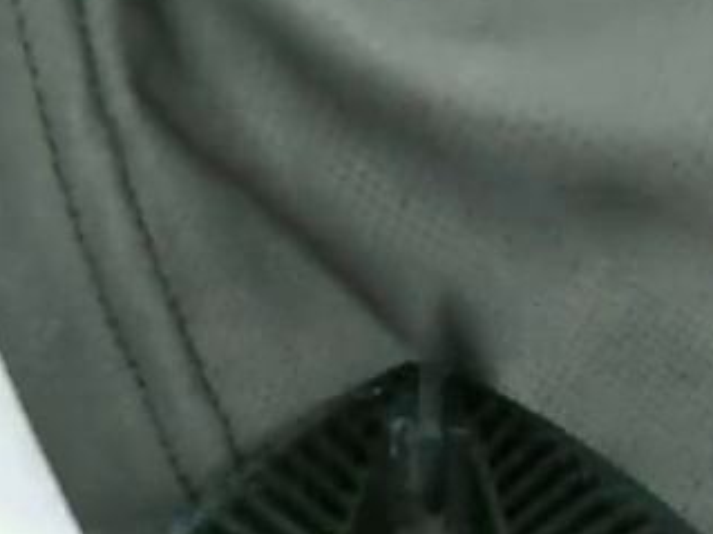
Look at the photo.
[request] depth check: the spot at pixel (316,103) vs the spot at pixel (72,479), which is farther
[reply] The spot at pixel (72,479).
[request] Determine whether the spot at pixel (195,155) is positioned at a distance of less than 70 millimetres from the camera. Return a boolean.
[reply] False
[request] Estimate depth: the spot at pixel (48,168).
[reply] 125 millimetres.
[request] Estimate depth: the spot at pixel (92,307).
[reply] 128 millimetres.
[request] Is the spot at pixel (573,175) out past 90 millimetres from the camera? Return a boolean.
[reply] True
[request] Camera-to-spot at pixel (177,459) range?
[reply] 132 millimetres.
